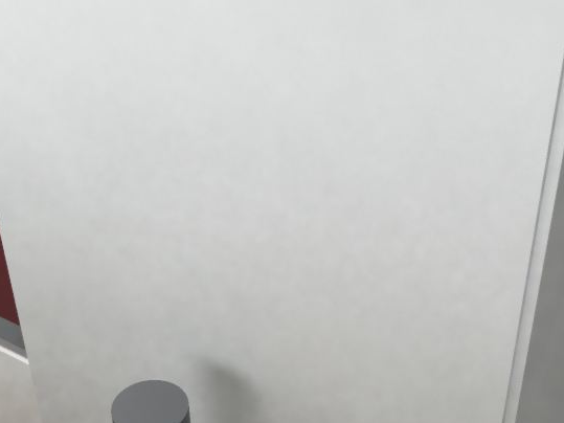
Q: depth from camera for the surface at (392,301)
[centimetres]
A: 29.9 cm
Q: Which has the lower depth value, the surface at (541,3) or the surface at (340,406)?
A: the surface at (541,3)
Q: Tell me which of the surface at (44,177) and the surface at (363,341) is more distant from the lens.
A: the surface at (44,177)
Q: Measure how far the surface at (363,341) and the surface at (392,301) are from each other. [centimetres]
A: 2.5 cm
